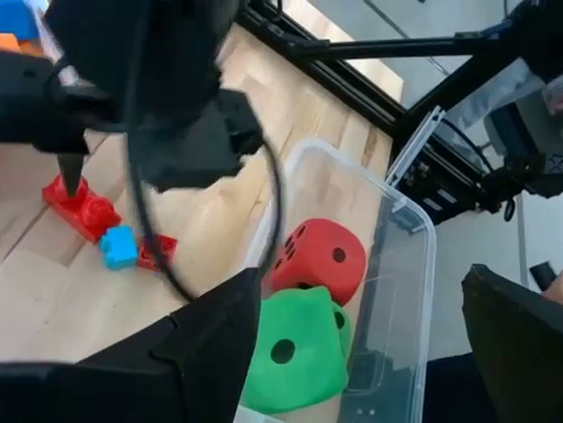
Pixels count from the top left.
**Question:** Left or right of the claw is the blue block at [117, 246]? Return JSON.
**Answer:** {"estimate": "left"}

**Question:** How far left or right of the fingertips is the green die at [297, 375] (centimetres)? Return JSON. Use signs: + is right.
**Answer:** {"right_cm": -3.1}

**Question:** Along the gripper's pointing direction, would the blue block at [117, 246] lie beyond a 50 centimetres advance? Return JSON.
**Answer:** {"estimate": false}

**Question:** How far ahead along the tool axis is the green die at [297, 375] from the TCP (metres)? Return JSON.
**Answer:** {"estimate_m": 0.118}

